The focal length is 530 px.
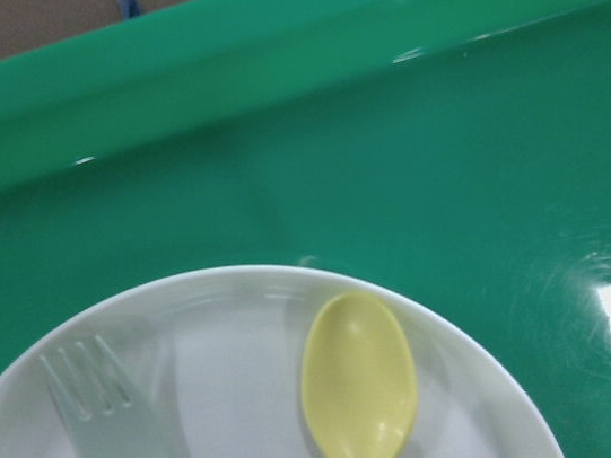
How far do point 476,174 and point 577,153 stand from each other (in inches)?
1.31

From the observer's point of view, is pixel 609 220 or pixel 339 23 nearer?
pixel 339 23

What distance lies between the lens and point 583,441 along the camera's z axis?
0.553 ft

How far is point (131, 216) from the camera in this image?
0.16 metres

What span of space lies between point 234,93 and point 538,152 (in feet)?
0.32

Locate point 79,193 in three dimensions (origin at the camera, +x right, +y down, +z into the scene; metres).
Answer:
(-0.069, -0.011, 0.162)

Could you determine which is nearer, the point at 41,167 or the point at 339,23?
the point at 339,23

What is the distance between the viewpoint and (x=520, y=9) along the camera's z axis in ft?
0.52

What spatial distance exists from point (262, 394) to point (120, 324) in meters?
0.05

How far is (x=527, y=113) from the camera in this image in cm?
16.5

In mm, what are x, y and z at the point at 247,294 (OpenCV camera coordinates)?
(-17, 20, 157)

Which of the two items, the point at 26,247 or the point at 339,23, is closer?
the point at 339,23

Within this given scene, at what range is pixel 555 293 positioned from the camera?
0.548 ft

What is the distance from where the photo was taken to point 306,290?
156 millimetres

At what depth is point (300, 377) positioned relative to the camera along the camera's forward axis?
6.09 inches

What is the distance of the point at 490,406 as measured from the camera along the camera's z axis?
15.9 cm

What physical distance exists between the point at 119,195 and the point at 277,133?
52 mm

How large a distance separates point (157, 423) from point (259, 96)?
0.10 m

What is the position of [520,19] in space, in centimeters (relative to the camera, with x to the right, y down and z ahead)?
(6.6, -6.5, 16.1)

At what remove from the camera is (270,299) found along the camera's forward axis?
0.16 metres

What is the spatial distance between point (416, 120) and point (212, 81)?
63mm
